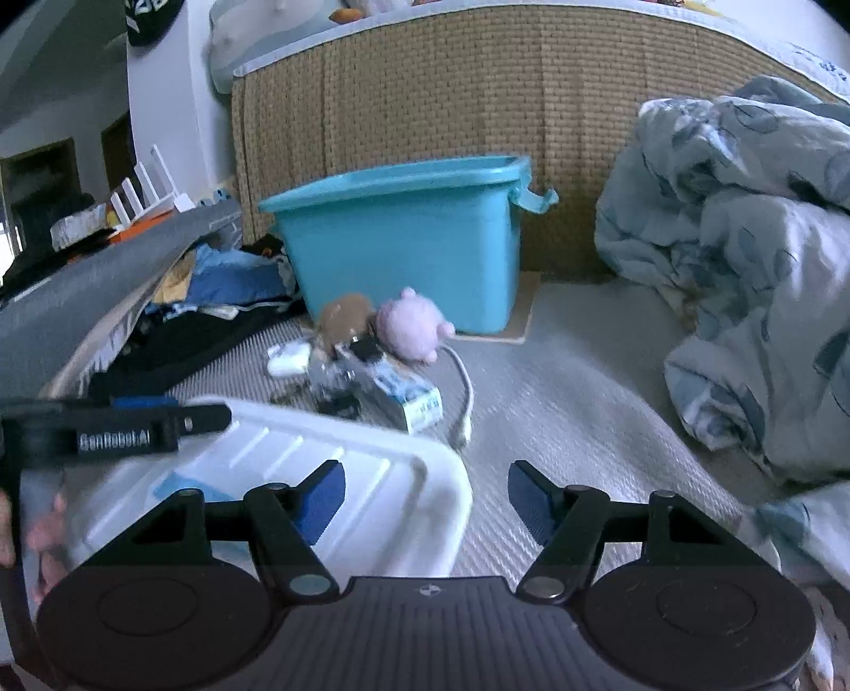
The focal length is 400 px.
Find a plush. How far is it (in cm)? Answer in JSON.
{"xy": [411, 327], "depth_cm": 30.6}
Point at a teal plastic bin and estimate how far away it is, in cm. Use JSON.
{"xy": [429, 226], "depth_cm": 31.0}
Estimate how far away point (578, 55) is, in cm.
37.6
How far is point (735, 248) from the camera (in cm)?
21.2
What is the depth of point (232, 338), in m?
0.414
